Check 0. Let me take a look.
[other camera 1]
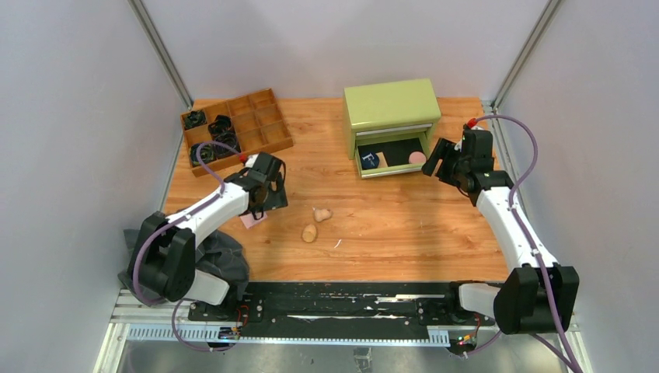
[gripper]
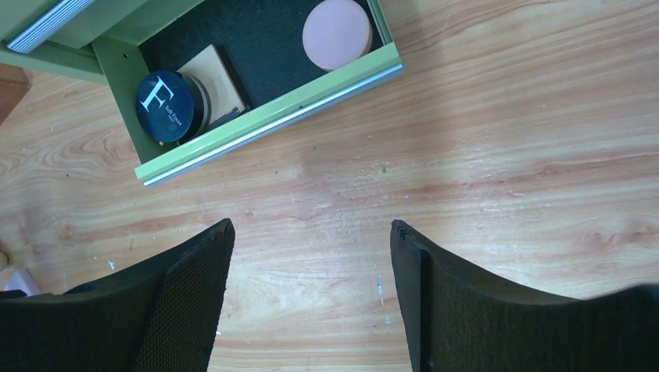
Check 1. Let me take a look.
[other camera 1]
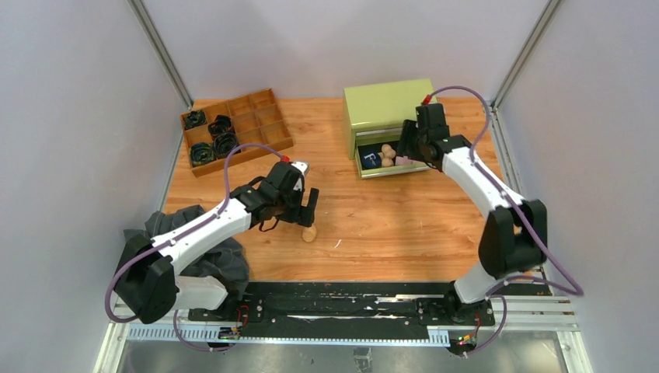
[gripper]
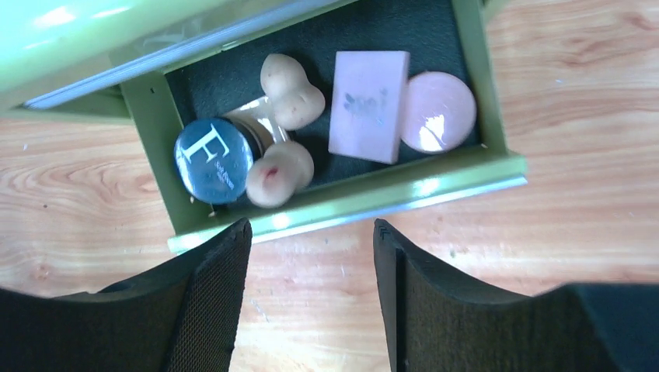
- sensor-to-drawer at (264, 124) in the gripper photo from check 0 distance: 25 cm
